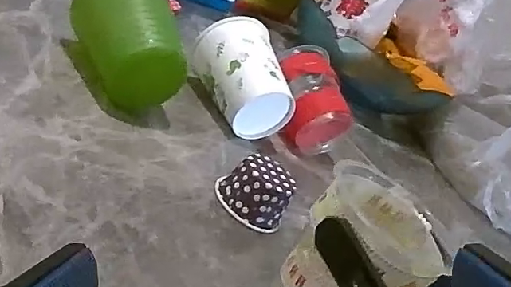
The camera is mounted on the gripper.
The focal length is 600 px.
**Question:** If fog creeps into the image from the top edge, which of the green cup at (120,15) or the white paper cup at (235,62) is swallowed first?
**Answer:** The green cup

**Question:** If the green cup at (120,15) were exchanged with the white paper cup at (235,62), would the green cup at (120,15) have to travel leftward in the camera's view?
**Answer:** No

